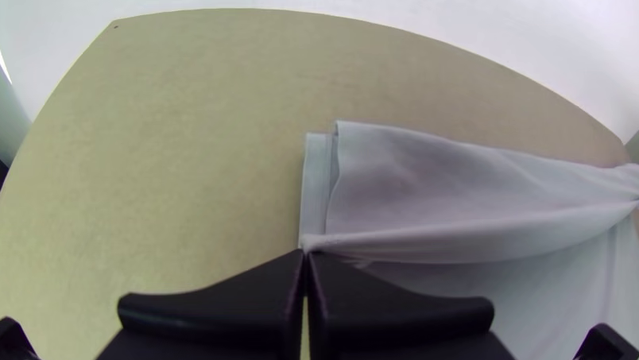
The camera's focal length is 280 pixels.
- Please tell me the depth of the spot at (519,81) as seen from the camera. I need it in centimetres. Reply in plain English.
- The spot at (519,81) appears at a camera distance of 32.0 centimetres.
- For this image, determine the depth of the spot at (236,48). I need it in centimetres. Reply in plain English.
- The z-distance from the camera to the spot at (236,48) is 23.8 centimetres.
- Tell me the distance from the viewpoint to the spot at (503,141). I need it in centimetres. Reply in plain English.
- Relative to the camera, the spot at (503,141) sits at a depth of 23.4 centimetres.
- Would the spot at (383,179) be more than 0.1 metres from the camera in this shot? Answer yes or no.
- Yes.
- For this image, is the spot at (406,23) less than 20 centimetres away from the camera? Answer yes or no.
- No.
